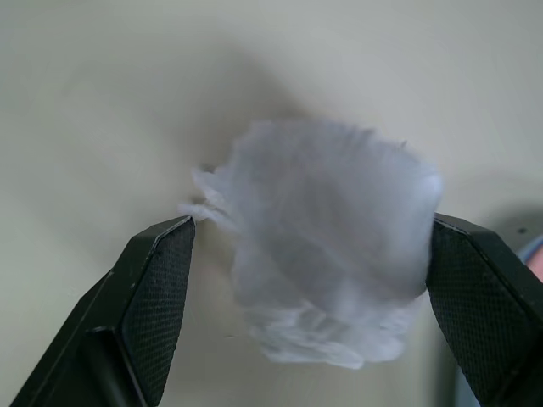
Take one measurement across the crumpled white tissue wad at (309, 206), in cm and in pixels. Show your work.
Physical size ≈ 6.8 cm
Edges: (284, 362), (323, 120)
Apparent size = √((323 - 284)² + (362 - 120)²) = 245 px
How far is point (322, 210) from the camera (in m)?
0.082
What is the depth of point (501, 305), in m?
0.062
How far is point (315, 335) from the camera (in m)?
0.085
